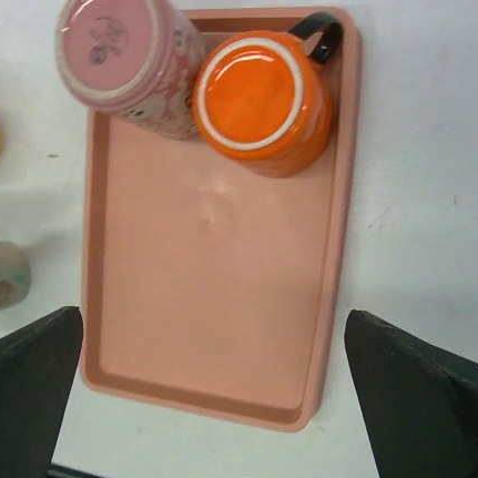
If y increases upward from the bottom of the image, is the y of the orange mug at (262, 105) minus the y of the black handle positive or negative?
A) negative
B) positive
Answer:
A)
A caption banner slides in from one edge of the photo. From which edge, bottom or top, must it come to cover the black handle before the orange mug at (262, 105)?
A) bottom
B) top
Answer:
B)
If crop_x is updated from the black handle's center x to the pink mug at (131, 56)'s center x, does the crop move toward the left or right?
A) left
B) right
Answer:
A)
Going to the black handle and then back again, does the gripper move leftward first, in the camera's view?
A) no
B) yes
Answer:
A)
